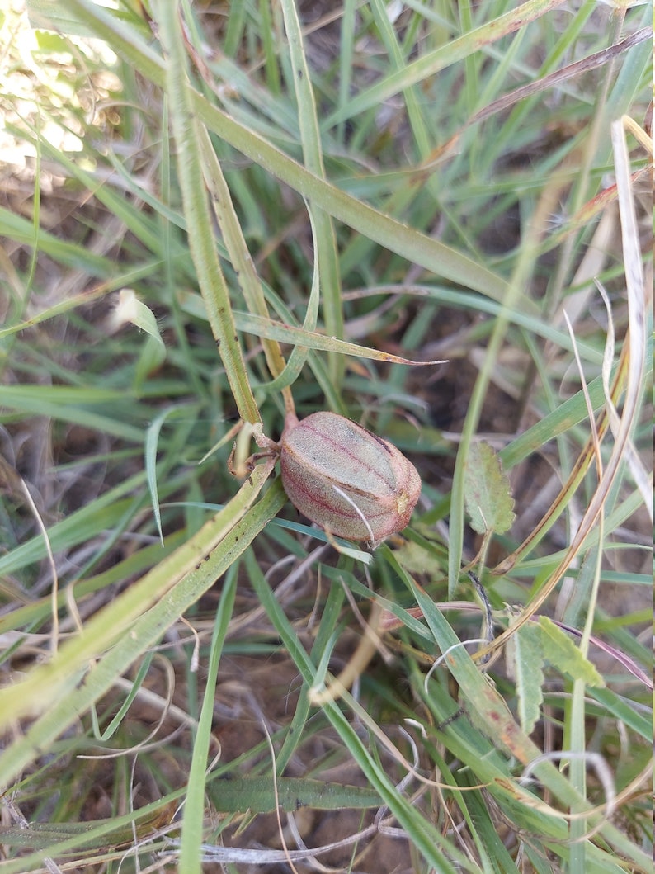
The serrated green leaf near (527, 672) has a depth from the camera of 169 millimetres.
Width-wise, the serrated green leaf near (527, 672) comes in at 7 millimetres.
